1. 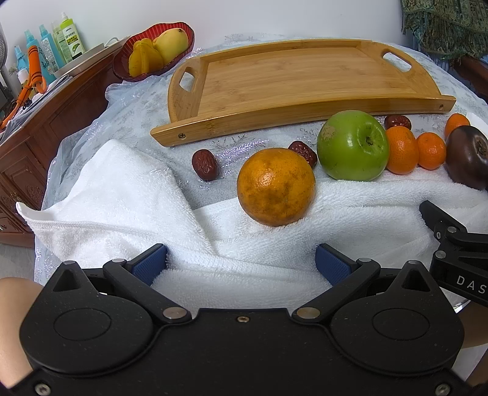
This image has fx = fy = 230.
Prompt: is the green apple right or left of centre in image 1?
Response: Right.

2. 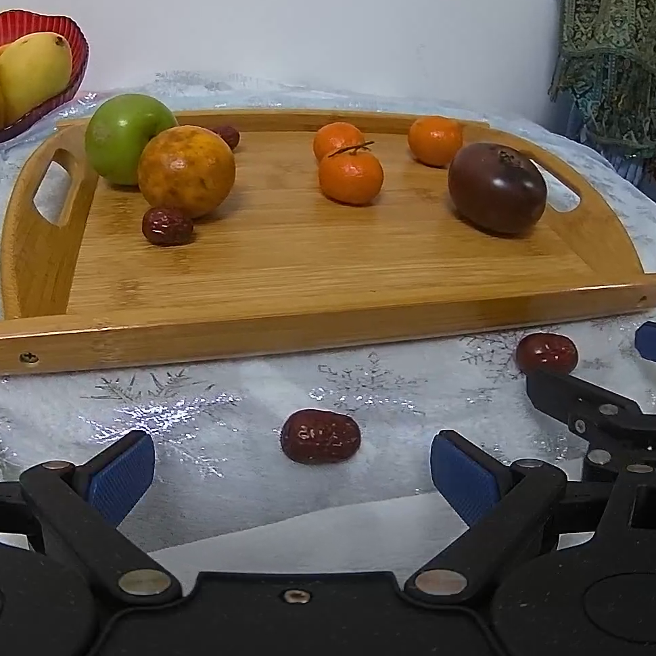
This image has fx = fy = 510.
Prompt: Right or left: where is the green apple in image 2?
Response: Left.

